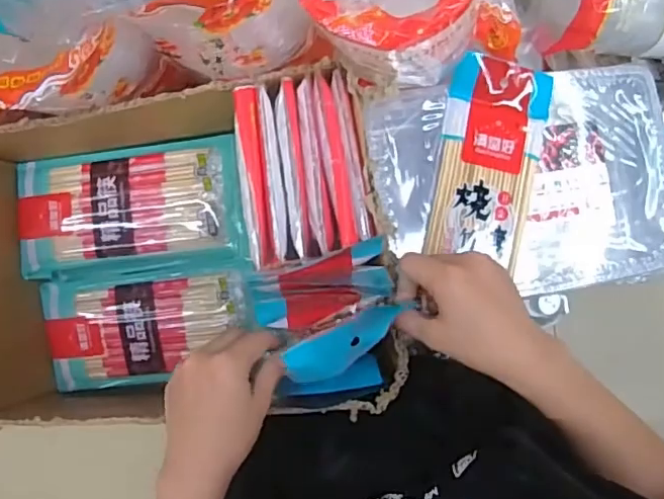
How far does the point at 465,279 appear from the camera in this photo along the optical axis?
0.387 metres

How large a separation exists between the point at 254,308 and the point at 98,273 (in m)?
0.325

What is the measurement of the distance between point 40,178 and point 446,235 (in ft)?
1.379

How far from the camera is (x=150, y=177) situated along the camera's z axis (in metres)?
0.605

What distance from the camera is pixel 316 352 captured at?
1.313 feet

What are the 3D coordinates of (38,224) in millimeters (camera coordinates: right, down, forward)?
(-307, -22, 599)

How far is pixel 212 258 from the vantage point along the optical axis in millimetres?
652

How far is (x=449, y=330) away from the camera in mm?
381

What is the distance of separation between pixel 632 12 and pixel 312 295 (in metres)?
0.429

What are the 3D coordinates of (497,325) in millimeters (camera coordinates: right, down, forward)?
(102, 47, 374)

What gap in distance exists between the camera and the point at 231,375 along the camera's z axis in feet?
1.276

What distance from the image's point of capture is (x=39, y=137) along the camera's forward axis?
1.970 ft

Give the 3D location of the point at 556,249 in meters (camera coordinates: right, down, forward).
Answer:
(0.194, 0.002, 0.514)

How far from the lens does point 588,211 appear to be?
516 mm

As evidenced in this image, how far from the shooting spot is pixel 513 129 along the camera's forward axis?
50.4 cm
